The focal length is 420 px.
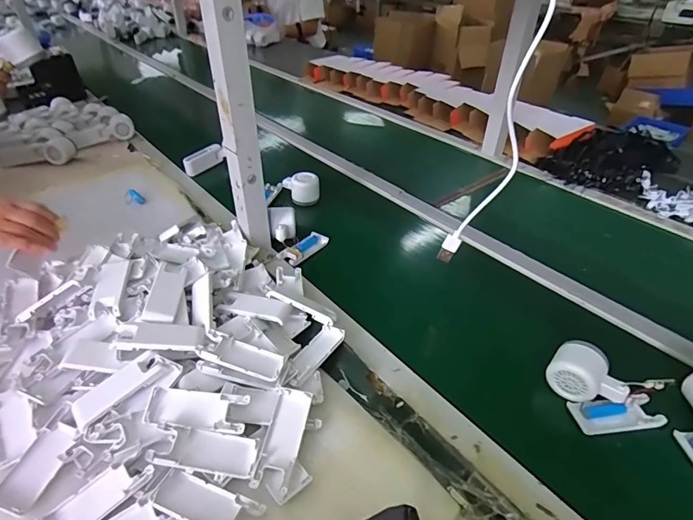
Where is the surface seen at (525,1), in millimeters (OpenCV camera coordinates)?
(368, -534, 869)

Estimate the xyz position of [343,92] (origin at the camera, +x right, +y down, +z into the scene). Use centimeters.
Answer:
(-1.5, -60.7, 151.7)

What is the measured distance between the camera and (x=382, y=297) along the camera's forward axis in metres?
0.820

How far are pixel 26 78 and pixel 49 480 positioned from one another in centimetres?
135.4

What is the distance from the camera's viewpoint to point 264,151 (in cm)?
87.3

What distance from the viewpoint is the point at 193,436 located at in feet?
1.399

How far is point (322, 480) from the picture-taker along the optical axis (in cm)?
42.1

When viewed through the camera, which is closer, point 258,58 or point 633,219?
point 633,219

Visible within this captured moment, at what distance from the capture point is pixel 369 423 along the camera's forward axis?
1.546ft

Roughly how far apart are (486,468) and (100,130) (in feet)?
3.884

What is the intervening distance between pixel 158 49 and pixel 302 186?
1.962 meters

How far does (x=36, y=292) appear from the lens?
23.20 inches

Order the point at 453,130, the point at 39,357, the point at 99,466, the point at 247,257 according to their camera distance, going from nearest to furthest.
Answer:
the point at 99,466
the point at 39,357
the point at 247,257
the point at 453,130

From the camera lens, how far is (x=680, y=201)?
882 millimetres

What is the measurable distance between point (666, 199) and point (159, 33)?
7.954ft

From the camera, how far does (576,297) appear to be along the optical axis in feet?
2.211

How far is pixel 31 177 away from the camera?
100.2 centimetres

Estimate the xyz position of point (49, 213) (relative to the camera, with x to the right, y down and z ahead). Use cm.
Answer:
(-41.0, -6.3, 57.1)

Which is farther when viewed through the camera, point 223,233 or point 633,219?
point 633,219

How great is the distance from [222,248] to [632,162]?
977 millimetres

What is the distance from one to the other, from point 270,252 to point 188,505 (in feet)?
1.394

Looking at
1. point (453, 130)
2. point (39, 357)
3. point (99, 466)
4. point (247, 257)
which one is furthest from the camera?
point (453, 130)

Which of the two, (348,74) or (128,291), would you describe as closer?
(128,291)
